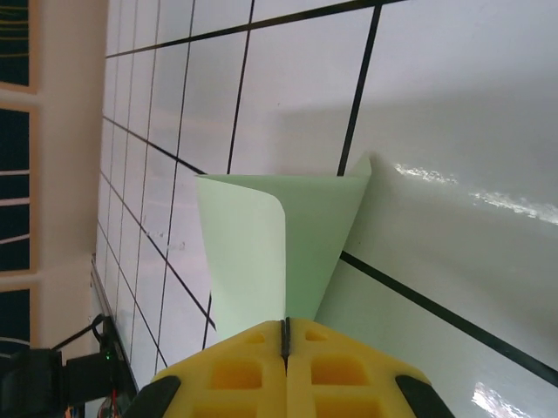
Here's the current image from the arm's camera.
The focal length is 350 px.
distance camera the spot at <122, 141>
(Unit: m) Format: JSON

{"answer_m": 0.49}

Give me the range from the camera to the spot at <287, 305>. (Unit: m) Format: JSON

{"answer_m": 0.11}

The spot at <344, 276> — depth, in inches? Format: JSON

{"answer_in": 6}

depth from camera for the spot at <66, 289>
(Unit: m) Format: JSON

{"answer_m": 0.73}

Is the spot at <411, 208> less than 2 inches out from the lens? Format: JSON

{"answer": false}

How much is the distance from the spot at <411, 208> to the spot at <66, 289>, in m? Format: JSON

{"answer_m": 0.80}

